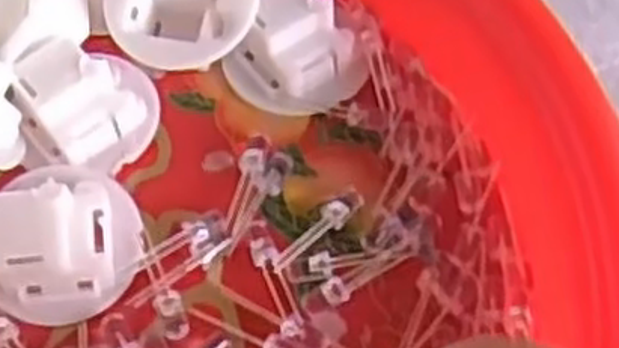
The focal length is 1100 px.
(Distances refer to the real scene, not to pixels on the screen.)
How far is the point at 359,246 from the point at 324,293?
0.042ft

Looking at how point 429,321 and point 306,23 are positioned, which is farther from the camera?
point 306,23

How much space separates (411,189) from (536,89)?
3.2cm

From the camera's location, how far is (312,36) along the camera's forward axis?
0.769 ft

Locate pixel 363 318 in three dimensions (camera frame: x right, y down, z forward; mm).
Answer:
(10, 28, 211)

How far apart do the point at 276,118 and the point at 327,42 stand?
2.0 cm

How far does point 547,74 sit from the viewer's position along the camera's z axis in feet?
0.698

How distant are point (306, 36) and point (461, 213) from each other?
50 mm

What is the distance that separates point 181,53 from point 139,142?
21 millimetres

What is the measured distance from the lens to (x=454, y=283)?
0.696ft

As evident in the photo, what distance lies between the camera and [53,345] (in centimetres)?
20.9

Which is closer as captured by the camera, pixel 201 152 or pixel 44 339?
pixel 44 339

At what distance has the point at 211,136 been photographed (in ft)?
0.771

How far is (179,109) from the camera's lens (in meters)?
0.238

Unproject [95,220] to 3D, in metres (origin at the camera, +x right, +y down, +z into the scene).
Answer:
(-0.042, 0.009, 0.215)

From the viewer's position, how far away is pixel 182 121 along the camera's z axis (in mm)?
237

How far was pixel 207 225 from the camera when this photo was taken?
22.0 centimetres

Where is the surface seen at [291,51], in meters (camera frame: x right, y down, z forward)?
(-0.004, -0.026, 0.233)

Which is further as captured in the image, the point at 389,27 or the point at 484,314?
the point at 389,27

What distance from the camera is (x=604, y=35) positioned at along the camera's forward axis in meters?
0.249

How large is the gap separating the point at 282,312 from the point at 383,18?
7.5 cm
